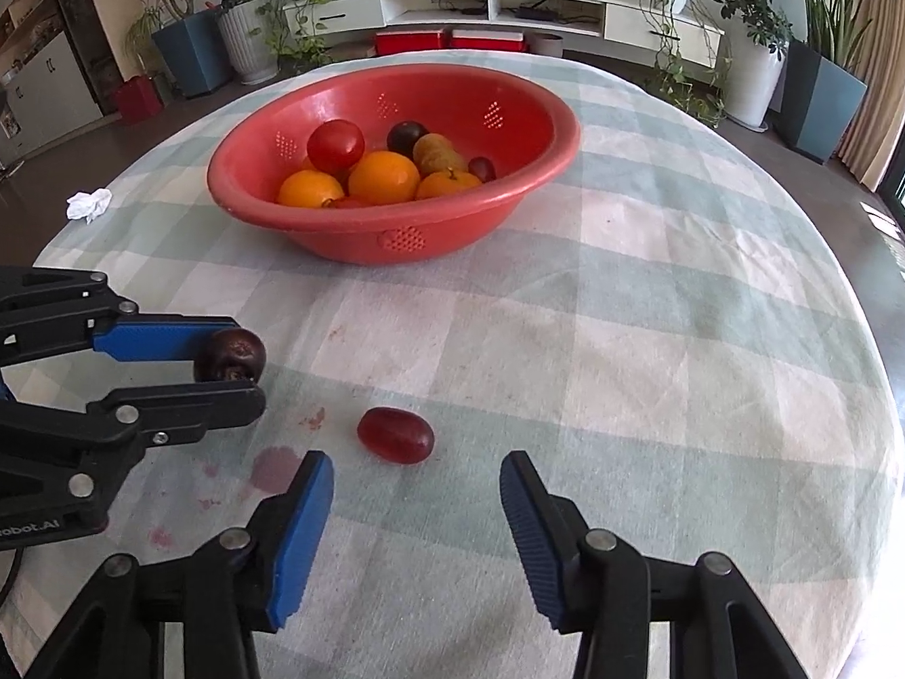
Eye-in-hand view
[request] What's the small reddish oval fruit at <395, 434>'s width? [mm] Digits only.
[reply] 18
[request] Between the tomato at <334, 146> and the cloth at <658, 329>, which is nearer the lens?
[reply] cloth
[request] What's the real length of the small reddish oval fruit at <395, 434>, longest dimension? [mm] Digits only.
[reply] 27
